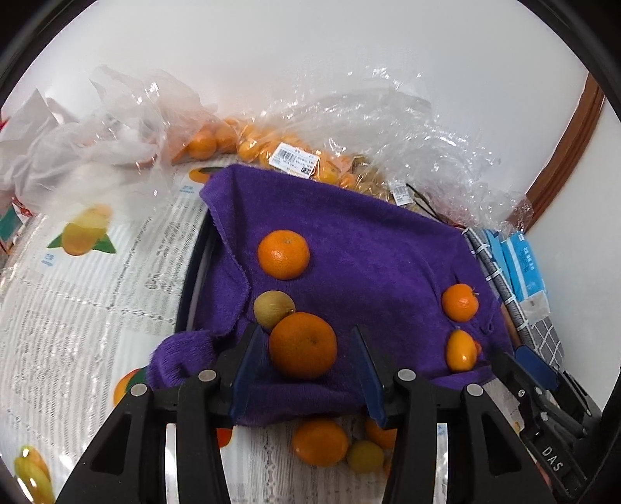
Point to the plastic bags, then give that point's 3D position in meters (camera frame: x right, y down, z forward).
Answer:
(272, 149), at (-0.042, -0.154, 0.278)

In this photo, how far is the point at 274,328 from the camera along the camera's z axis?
136 millimetres

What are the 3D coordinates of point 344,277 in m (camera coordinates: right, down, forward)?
(0.035, 0.007, 0.213)

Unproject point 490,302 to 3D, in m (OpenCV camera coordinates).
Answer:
(0.229, 0.041, 0.227)

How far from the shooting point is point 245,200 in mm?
217

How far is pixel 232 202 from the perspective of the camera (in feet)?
0.622

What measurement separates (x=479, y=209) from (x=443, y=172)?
0.135m

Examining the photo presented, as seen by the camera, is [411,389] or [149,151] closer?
[411,389]

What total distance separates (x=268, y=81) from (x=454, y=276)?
0.383 m

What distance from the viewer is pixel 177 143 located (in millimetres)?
204

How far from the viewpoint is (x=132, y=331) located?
0.129m

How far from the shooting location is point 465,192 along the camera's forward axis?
1.203ft

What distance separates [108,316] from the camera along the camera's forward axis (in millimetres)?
127

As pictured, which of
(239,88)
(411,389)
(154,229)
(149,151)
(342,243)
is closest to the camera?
(411,389)

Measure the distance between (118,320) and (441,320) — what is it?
29.4 centimetres

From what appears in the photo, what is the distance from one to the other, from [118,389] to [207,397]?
10.0 centimetres

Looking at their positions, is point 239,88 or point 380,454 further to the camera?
point 239,88

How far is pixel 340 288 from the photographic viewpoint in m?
0.204
